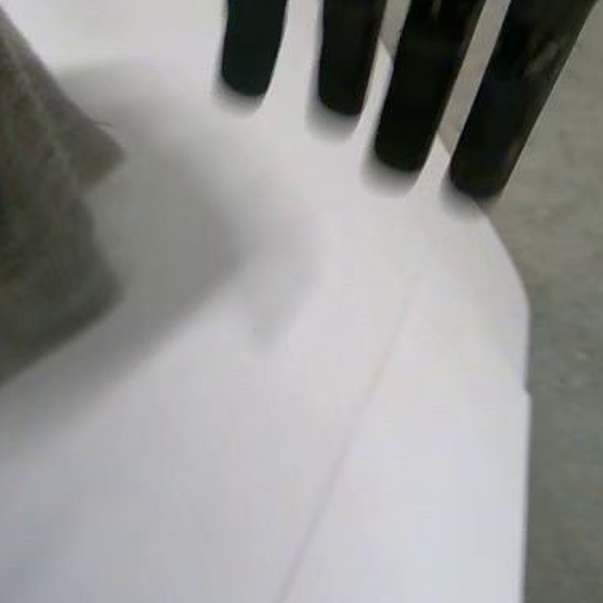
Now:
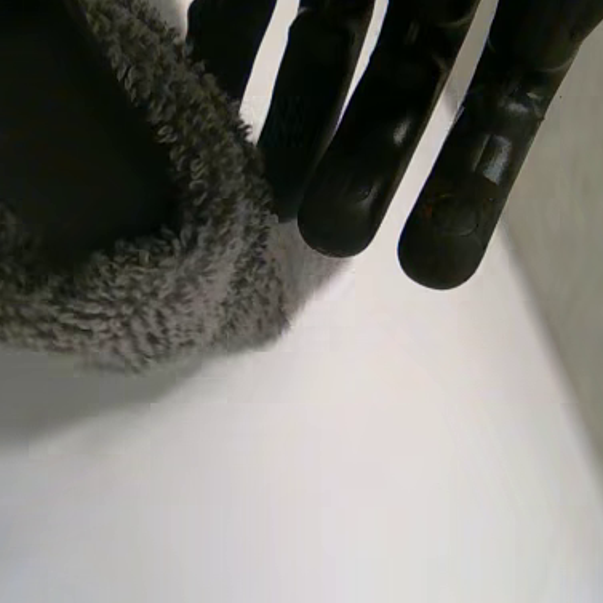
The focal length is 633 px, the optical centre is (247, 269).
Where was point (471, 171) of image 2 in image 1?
moved
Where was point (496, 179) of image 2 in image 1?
moved
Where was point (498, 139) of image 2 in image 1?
moved
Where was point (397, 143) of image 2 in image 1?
moved
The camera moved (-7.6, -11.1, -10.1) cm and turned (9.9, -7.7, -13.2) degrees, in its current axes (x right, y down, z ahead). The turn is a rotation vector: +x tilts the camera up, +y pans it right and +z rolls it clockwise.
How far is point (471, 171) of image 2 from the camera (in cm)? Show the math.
In image 1: it moved, so can't triangulate
Estimated depth ~ 12.0 cm
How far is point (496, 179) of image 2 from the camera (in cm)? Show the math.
In image 1: it moved, so can't triangulate
Estimated depth ~ 12.0 cm
